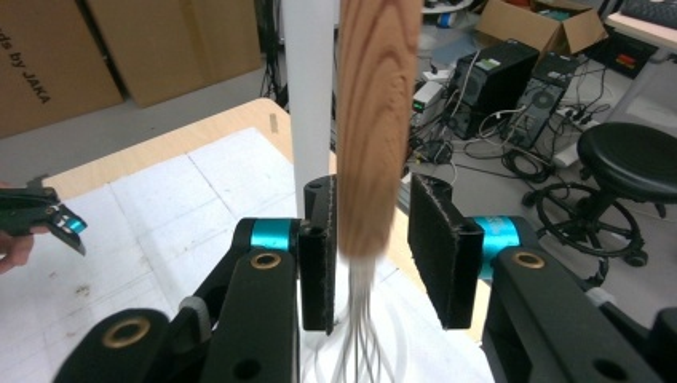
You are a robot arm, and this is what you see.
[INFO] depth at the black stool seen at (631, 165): 0.9 meters
